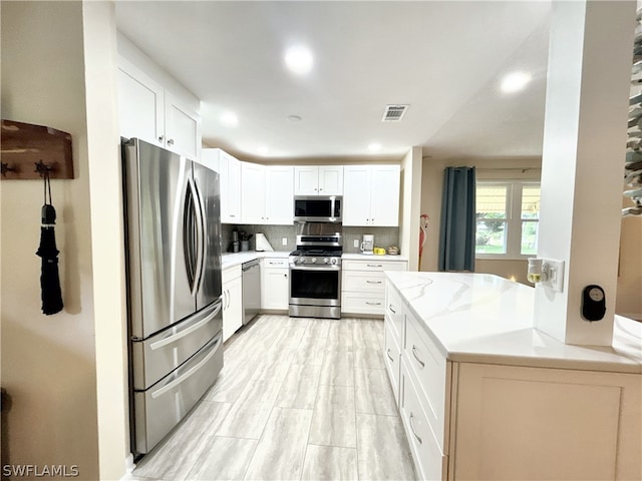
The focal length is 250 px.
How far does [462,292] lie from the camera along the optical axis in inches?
62.9

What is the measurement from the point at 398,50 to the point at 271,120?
4.71ft

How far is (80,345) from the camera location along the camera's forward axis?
114cm

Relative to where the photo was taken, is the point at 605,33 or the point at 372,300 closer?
the point at 605,33

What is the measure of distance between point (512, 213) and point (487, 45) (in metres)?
3.89

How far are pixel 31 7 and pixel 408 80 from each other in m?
2.04

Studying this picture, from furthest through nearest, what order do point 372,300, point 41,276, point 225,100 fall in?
1. point 372,300
2. point 225,100
3. point 41,276

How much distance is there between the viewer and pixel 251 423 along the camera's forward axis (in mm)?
1666

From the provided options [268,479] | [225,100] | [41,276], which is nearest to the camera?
[41,276]

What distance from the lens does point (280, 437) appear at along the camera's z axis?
5.09ft

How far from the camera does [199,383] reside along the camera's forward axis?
69.8 inches

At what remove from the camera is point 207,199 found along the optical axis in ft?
6.02

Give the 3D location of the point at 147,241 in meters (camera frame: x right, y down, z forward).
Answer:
(-0.93, 0.00, 1.33)

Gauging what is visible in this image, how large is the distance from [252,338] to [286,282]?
3.19 feet

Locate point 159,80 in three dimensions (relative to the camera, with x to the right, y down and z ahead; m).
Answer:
(-1.09, -1.08, 1.68)

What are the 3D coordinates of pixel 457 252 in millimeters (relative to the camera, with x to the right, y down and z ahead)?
(2371, 200, 4297)

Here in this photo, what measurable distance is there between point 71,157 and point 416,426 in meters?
2.05

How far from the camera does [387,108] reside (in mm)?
2256

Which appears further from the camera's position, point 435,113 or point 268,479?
point 435,113

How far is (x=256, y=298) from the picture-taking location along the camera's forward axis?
350cm

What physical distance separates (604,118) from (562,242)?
1.38 feet

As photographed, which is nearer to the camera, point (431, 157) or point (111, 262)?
point (111, 262)

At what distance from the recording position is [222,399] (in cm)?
190
